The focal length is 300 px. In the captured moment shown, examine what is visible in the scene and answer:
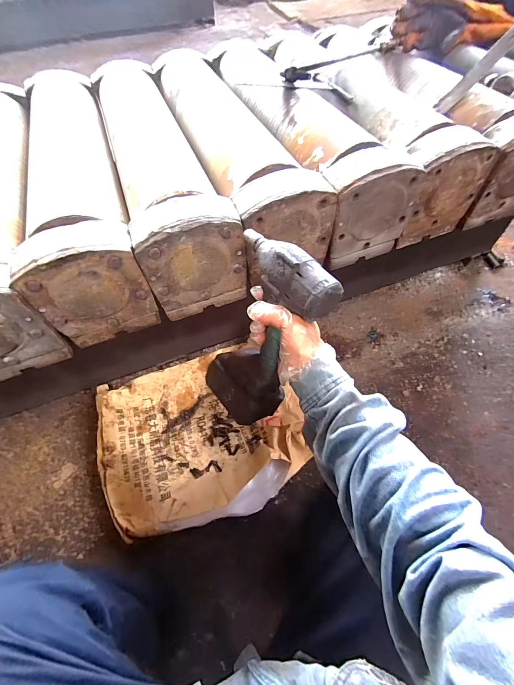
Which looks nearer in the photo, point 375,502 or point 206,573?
point 375,502

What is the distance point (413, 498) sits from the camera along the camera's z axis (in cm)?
29.2

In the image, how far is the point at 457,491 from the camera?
298 millimetres

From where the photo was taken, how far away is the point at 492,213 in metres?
0.66

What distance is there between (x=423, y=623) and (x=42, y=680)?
354mm

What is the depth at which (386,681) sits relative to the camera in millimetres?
251

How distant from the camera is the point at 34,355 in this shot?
19.25 inches

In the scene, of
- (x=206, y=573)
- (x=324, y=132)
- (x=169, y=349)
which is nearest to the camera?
(x=324, y=132)

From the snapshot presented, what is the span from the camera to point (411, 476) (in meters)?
0.30

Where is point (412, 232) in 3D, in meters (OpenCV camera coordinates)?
(0.321, -0.227, 0.628)

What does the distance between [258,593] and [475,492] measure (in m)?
0.60

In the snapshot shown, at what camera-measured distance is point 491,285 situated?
3.894 ft

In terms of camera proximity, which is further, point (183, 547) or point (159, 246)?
point (183, 547)

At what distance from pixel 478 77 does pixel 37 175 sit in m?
0.87

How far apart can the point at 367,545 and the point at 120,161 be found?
76.3cm

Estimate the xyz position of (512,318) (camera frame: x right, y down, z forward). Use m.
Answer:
(0.938, -0.087, 1.117)

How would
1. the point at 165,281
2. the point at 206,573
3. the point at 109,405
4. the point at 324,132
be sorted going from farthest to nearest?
the point at 109,405
the point at 206,573
the point at 324,132
the point at 165,281

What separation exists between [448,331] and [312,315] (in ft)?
3.03

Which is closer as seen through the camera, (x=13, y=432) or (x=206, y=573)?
(x=206, y=573)

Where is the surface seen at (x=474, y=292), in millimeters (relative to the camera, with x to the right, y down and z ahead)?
(830, -190, 1160)

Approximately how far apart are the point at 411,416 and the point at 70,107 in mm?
1200

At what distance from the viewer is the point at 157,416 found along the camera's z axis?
88.2 centimetres

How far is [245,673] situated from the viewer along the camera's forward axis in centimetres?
32.2
